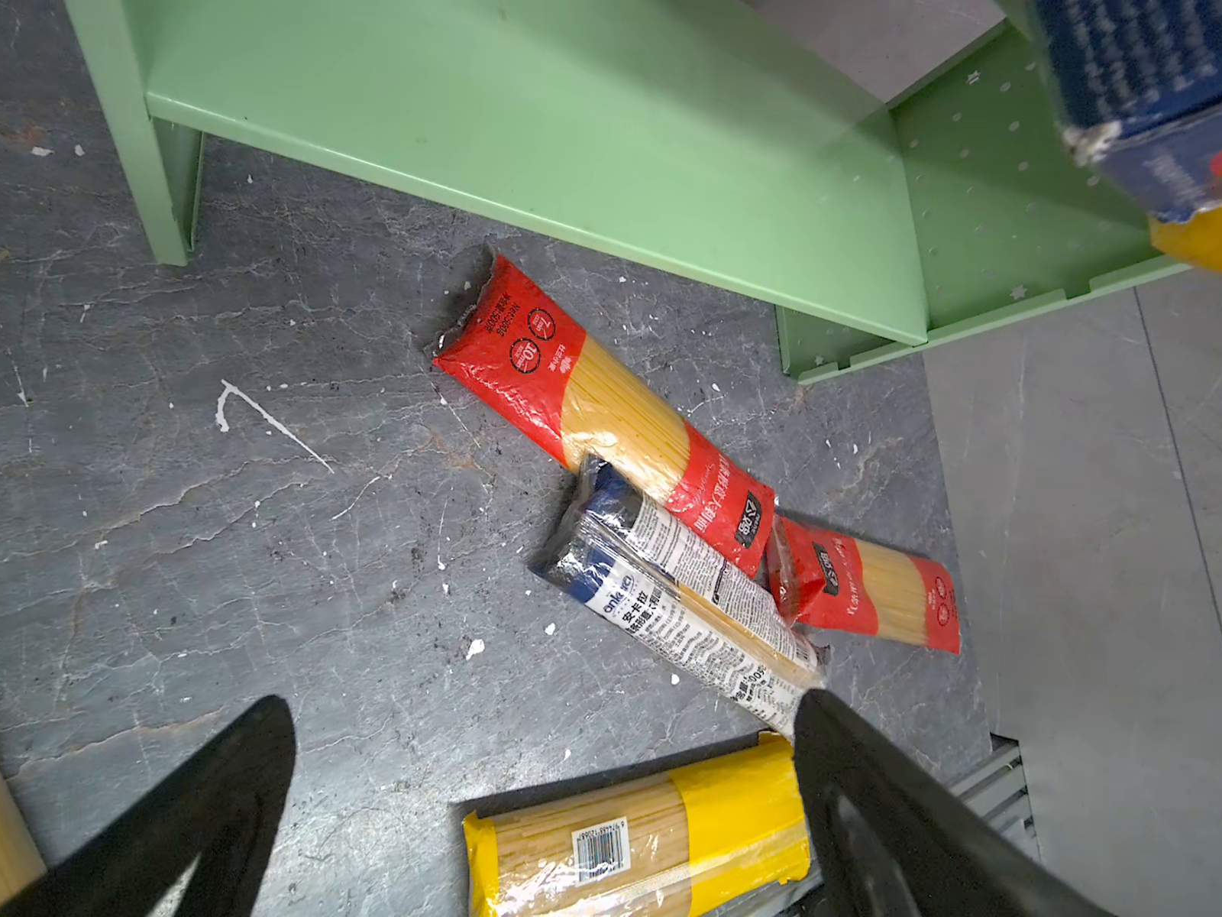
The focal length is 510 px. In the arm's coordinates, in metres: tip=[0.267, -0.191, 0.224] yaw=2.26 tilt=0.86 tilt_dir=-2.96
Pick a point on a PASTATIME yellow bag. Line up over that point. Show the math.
PASTATIME yellow bag: pixel (671, 842)
Going straight down, the gripper lands at: (344, 632)
Gap right in the image ≈ 0.200 m
Gap up in the image ≈ -0.124 m
Image right, in the arm's axes = (cos(yaw), sin(yaw)) = (cos(2.26), sin(2.26)) = (-0.636, 0.772)
Image up, in the arm's axes = (-sin(yaw), cos(yaw)) = (-0.772, -0.636)
Move = gap right × image right + gap up × image up = 0.200 × (-0.636, 0.772) + (-0.124) × (-0.772, -0.636) = (-0.031, 0.233) m
Goal = tip + move = (0.267, -0.191) + (-0.031, 0.233) = (0.236, 0.042) m
Length of the move = √((-0.031)² + 0.233²) = 0.235 m
Lined up before the move (within 0.02 m)? 0.235 ≥ 0.02, so no
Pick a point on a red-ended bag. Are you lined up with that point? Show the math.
Red-ended bag: pixel (524, 354)
Going straight down, the gripper lands at: (344, 632)
Gap right in the image ≈ 0.088 m
Gap up in the image ≈ 0.153 m
Image right, in the arm's axes = (cos(yaw), sin(yaw)) = (cos(2.26), sin(2.26)) = (-0.636, 0.772)
Image up, in the arm's axes = (-sin(yaw), cos(yaw)) = (-0.772, -0.636)
Move = gap right × image right + gap up × image up = 0.088 × (-0.636, 0.772) + 0.153 × (-0.772, -0.636) = (-0.174, -0.029) m
Goal = tip + move = (0.267, -0.191) + (-0.174, -0.029) = (0.093, -0.220) m
Length of the move = √((-0.174)² + (-0.029)²) = 0.176 m
Lined up (within 0.02 m)? 0.176 ≥ 0.02, so no
